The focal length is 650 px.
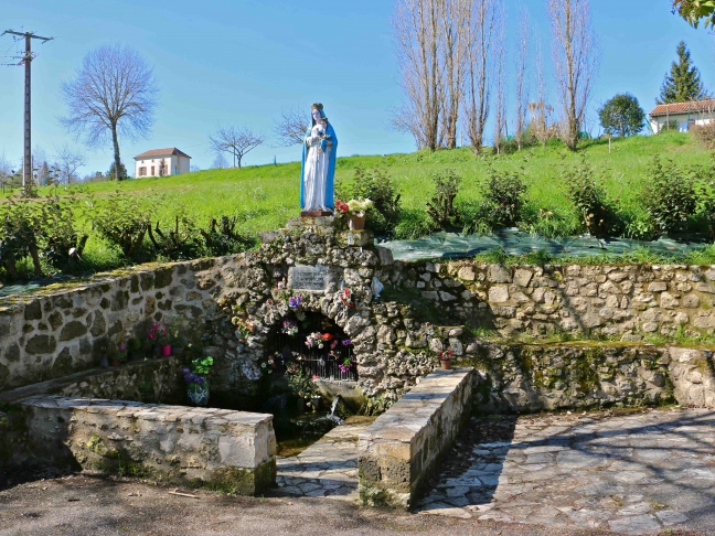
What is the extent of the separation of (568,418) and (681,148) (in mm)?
20589

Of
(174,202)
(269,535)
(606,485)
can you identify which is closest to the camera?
(269,535)

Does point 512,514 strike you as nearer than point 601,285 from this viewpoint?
Yes

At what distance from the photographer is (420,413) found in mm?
5890

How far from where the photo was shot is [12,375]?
666 centimetres

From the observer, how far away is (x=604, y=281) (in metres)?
8.94

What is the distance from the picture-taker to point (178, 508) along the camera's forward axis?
4.95 metres

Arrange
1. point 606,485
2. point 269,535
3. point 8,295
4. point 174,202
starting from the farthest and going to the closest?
point 174,202 → point 8,295 → point 606,485 → point 269,535

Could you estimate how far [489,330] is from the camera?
9.14 metres

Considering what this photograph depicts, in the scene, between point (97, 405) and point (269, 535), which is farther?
point (97, 405)

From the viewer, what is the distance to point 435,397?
6.50m

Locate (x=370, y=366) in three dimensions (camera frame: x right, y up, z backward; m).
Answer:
(0.17, -1.32, -8.65)

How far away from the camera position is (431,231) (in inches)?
443

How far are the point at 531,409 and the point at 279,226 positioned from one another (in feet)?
18.7

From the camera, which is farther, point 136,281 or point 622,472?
point 136,281

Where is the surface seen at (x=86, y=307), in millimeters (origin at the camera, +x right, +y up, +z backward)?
(-3266, -472, -7750)

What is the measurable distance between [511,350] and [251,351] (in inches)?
145

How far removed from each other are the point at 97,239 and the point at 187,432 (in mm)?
6412

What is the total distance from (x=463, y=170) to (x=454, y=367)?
8702 mm

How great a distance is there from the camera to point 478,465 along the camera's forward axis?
6.10 metres

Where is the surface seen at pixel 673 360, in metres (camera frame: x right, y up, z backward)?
(3.70, -1.08, -7.65)

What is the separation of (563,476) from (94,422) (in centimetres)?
416

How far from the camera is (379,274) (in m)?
8.97
